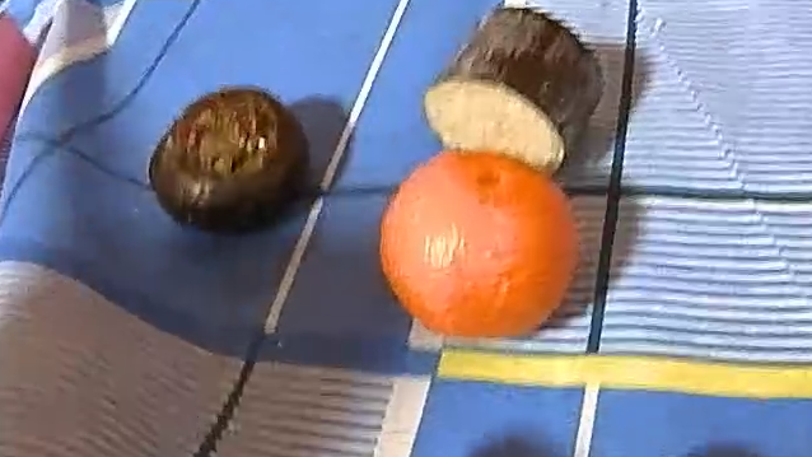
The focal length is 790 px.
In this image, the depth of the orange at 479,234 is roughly 5.6 in.
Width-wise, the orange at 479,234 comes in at 1.5 in.
